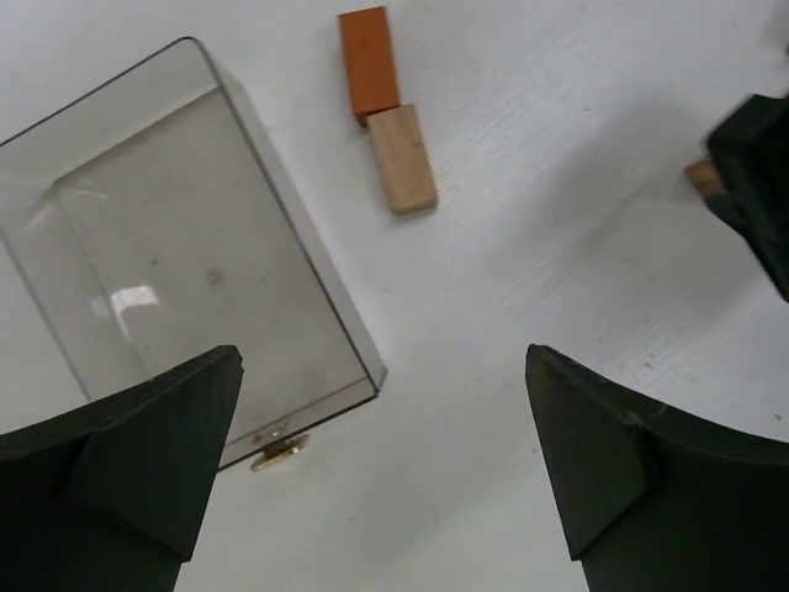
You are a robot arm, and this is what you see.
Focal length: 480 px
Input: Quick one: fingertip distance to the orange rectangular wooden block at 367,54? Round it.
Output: 8 inches
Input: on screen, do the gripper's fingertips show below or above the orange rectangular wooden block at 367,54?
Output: below
